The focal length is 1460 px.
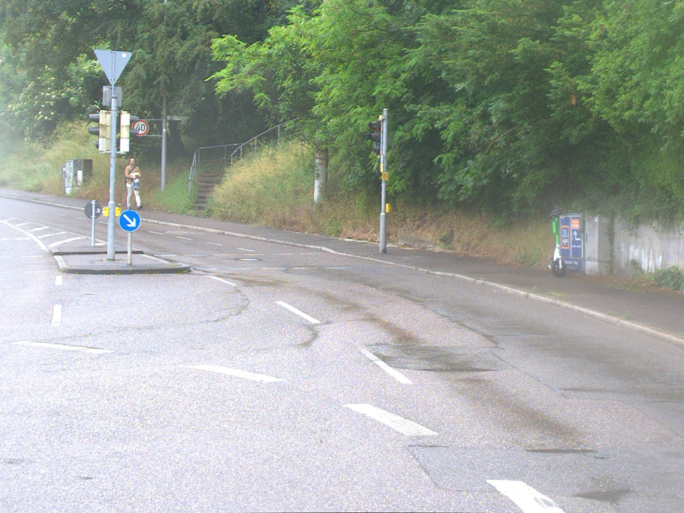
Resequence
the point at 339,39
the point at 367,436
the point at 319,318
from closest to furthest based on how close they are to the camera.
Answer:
the point at 367,436 → the point at 319,318 → the point at 339,39

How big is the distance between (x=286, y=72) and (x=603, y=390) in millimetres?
28910

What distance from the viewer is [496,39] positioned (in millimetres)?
24855

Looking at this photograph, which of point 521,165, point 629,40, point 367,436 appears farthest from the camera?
point 521,165

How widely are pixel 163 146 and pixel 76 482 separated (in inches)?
1863

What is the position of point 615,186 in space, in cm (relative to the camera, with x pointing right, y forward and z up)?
(500, 2674, 127)

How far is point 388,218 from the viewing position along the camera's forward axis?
126 feet

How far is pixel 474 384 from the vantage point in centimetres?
1330

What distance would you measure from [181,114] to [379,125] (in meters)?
18.2

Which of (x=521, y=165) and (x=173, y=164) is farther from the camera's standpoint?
(x=173, y=164)

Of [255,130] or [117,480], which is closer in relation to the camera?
[117,480]

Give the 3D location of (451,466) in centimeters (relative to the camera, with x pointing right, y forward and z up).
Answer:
(66, 891, -127)

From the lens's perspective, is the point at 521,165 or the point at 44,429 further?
the point at 521,165

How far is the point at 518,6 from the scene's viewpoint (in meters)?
25.2

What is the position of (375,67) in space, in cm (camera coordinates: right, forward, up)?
(80, 3512, 450)

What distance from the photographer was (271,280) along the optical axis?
84.9ft

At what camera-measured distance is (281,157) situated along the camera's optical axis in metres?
48.3

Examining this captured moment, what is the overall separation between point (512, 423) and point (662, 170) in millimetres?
13956

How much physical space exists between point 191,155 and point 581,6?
3218 centimetres

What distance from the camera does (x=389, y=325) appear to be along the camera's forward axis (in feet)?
60.7

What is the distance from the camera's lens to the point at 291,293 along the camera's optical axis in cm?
2306

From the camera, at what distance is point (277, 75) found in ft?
135

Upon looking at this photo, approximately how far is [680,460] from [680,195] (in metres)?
15.0
